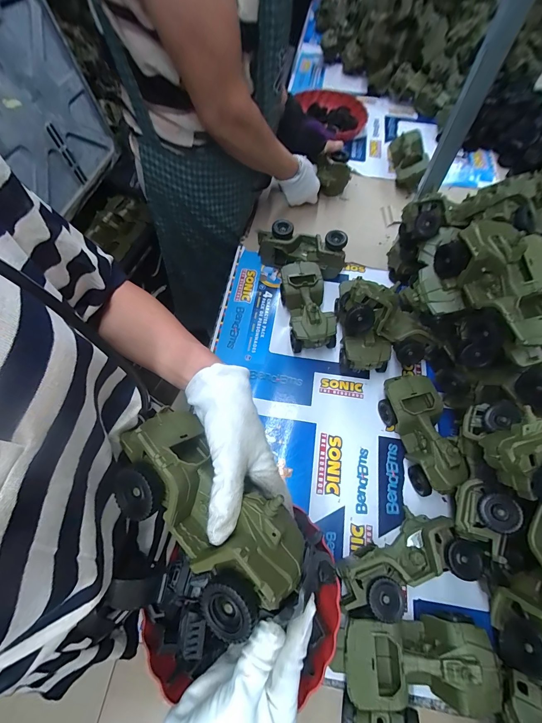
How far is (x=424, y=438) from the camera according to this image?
1.590 ft

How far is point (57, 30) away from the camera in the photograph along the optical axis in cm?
67.5

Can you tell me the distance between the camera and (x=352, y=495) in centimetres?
49.3

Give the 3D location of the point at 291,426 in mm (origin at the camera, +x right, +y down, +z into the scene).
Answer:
(35, 112, 536)

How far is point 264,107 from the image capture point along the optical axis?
0.543 meters

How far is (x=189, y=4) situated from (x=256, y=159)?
0.218 meters

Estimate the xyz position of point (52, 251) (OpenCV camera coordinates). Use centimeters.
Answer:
(-17.6, -8.9, 25.1)

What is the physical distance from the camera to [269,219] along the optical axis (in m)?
0.831

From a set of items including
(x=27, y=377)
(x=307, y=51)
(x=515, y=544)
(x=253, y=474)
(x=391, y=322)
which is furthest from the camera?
(x=307, y=51)

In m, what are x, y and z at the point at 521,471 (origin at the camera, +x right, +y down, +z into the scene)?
(0.259, 0.113, 0.322)

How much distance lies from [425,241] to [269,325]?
0.329m

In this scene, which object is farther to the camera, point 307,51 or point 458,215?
point 307,51

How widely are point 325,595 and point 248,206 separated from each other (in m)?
0.725

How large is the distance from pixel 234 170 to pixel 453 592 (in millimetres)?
786

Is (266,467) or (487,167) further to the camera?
(487,167)

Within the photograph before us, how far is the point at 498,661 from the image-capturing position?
358 mm

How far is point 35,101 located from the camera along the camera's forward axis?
630 mm

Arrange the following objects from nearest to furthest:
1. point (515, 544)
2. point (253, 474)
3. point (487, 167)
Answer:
point (253, 474) → point (515, 544) → point (487, 167)

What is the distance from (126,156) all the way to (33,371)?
4.243 ft

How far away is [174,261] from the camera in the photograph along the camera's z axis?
794mm

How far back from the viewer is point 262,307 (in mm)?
650

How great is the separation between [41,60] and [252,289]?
635 mm
